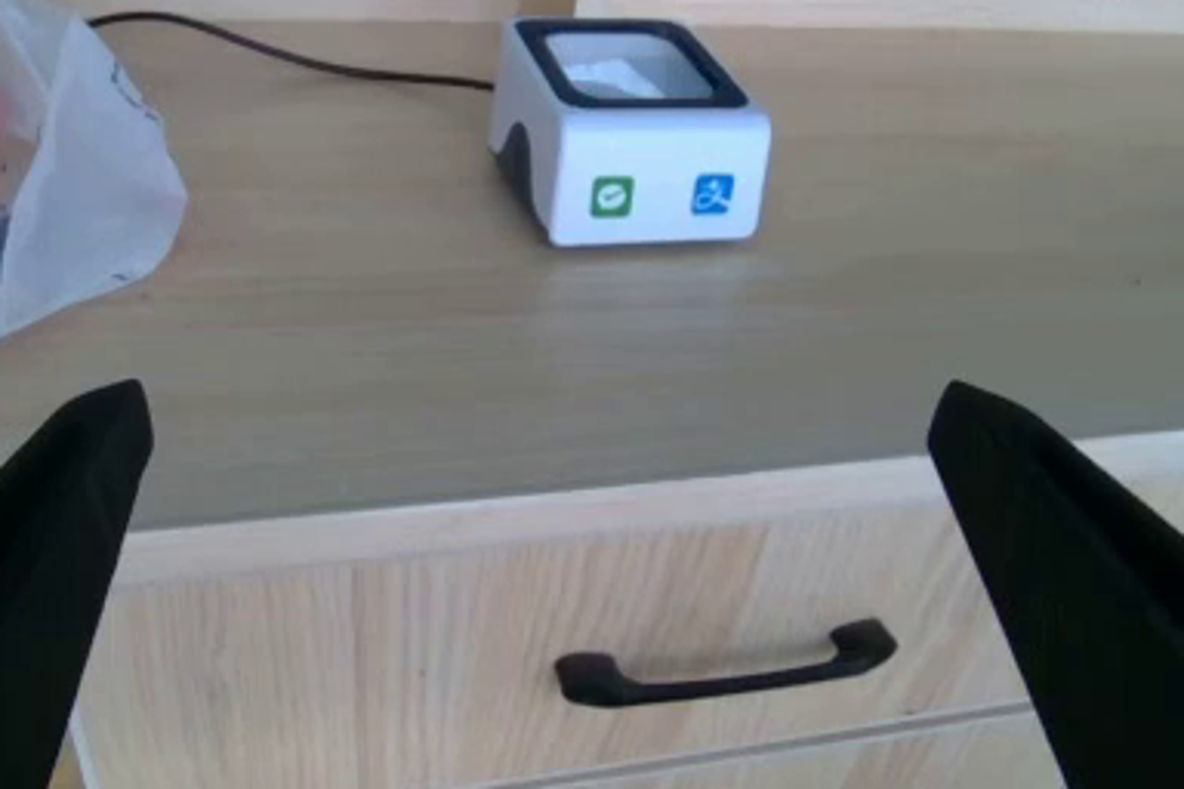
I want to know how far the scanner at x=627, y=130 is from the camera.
Around 39.7cm.

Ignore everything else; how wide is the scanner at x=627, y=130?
Looks like 12.3cm.

